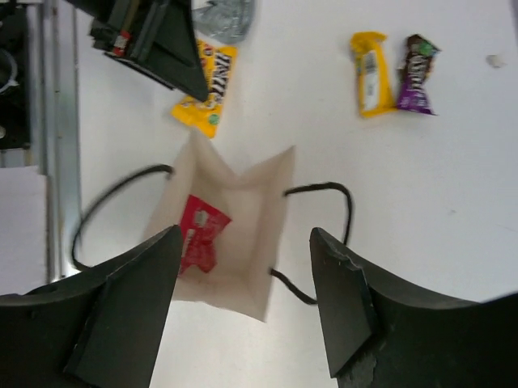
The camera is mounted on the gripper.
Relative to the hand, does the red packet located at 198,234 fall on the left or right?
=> left
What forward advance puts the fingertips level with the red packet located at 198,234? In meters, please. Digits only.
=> 0.12
